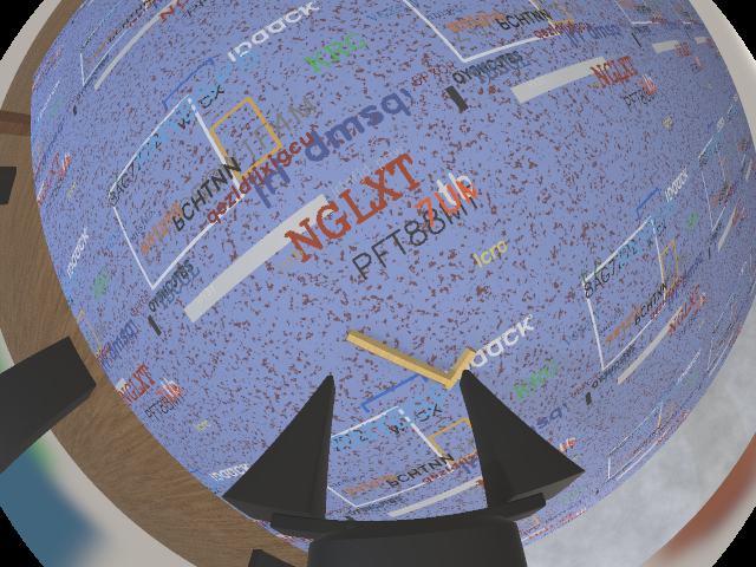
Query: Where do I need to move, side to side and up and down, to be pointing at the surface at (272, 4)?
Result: 0.082 m to the left; 0.224 m up
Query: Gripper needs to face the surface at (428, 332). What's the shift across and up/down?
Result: 0.020 m to the right; 0.004 m up
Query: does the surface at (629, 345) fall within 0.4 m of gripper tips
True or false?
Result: true
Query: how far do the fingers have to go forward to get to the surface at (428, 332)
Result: approximately 0.034 m
